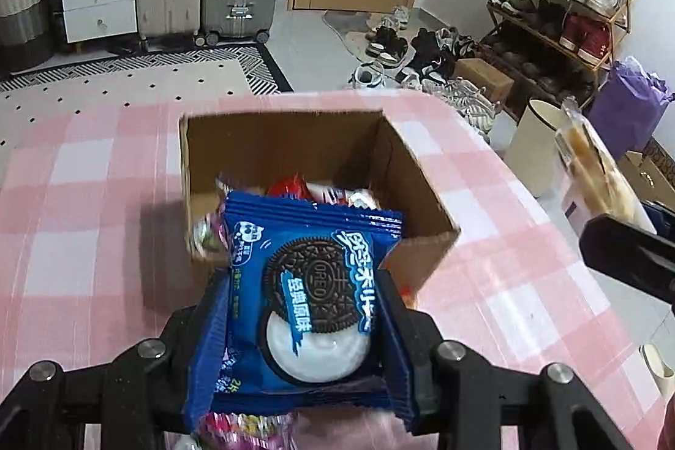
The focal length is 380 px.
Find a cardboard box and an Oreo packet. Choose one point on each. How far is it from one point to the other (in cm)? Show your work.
Cardboard box: at (477, 71), depth ≈ 147.7 cm
Oreo packet: at (304, 262), depth ≈ 11.7 cm
Gap across the image ≈ 91.7 cm
Depth gap = 147.7 − 11.7 = 136.0 cm
Distance = √(gap across the image² + depth gap²) = √(91.7² + 136.0²) = 164.0 cm
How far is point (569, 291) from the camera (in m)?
0.359
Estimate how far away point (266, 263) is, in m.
0.116
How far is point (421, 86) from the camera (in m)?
1.476
